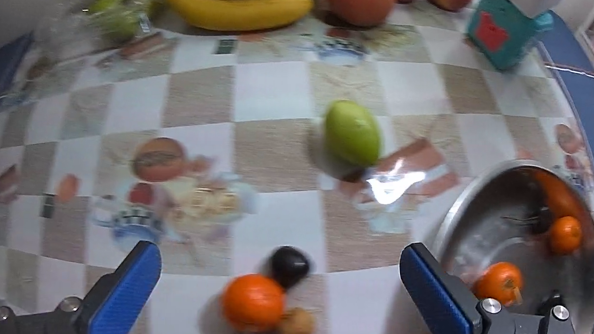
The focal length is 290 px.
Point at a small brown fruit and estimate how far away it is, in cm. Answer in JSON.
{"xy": [295, 327], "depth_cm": 15.7}
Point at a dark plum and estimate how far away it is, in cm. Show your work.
Pixel: (290, 264)
Edge pixels: (272, 251), (303, 279)
Apparent size = √((303 − 272)² + (279 − 251)²) = 42 px
True size ≈ 2.7 cm
Depth = focal length × true size / apparent size = 290 × 2.7 / 42 = 18.6 cm
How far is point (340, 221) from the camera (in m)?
0.20
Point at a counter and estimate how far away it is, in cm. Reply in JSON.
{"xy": [202, 91], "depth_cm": 25.5}
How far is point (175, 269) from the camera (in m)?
0.20
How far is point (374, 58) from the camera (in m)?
0.26
